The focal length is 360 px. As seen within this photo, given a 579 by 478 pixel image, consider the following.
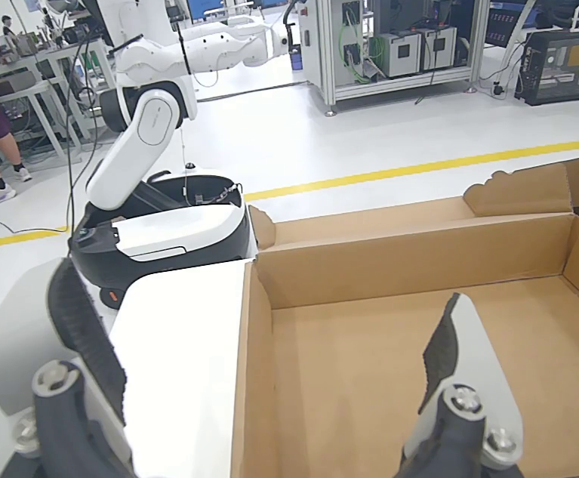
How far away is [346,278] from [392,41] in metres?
2.96

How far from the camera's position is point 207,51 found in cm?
99.1

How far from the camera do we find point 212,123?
10.429ft

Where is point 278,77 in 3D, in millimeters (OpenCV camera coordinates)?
(-119, -1734, 4051)

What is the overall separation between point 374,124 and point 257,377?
8.793 ft

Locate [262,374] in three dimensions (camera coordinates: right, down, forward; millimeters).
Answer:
(-21, 109, 281)

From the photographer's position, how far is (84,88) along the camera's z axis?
332.4cm

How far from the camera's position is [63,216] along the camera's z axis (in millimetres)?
2228

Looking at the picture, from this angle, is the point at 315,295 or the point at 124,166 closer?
the point at 315,295

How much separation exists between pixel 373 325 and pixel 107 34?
3.396 feet

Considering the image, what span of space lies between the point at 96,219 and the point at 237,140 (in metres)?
1.59

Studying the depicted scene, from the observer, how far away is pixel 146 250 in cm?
123.8

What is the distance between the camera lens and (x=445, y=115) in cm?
267.6

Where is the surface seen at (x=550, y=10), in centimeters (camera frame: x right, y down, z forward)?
(214.7, -187.5, 314.0)

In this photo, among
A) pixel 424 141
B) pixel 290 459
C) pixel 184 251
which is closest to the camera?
pixel 290 459

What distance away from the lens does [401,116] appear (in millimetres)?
2763

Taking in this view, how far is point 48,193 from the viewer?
8.312ft

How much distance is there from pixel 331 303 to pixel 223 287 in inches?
5.46

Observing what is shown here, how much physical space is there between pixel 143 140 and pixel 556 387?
1278 mm

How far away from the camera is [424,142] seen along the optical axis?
2.39m

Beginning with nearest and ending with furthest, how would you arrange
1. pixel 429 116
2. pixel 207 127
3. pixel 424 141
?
pixel 424 141 → pixel 429 116 → pixel 207 127

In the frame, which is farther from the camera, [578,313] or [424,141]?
[424,141]
